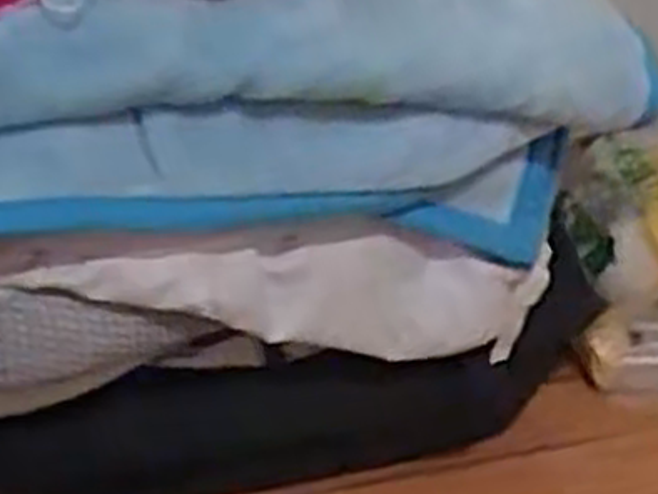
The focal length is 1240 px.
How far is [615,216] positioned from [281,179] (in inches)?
21.58

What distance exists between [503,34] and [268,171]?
0.210 m

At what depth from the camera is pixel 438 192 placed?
992 mm

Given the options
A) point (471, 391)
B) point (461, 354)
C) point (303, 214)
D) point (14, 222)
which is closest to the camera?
point (14, 222)

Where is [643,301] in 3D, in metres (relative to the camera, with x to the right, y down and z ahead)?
(0.331, 0.057, 1.324)

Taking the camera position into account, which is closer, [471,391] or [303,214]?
[303,214]

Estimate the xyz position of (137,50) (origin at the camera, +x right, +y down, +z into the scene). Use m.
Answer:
(-0.133, -0.137, 0.864)

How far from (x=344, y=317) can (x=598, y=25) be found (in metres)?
0.309

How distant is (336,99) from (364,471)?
45.0 centimetres

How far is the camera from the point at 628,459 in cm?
129.9

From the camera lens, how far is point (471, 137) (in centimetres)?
97.5

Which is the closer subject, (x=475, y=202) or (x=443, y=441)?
(x=475, y=202)

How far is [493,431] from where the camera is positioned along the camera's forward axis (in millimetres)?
1262

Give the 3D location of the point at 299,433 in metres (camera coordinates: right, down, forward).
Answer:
(-0.028, 0.179, 1.193)

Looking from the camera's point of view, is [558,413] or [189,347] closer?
[189,347]

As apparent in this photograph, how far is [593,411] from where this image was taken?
1334mm

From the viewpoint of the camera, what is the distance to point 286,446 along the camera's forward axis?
1201mm

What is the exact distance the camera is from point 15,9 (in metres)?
0.867

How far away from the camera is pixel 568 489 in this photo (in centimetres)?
125.0

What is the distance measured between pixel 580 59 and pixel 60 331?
17.80 inches

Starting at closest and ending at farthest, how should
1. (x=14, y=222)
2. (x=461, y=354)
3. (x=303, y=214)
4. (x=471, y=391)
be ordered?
(x=14, y=222), (x=303, y=214), (x=461, y=354), (x=471, y=391)

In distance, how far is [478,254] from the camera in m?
1.045

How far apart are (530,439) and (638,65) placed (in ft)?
1.517
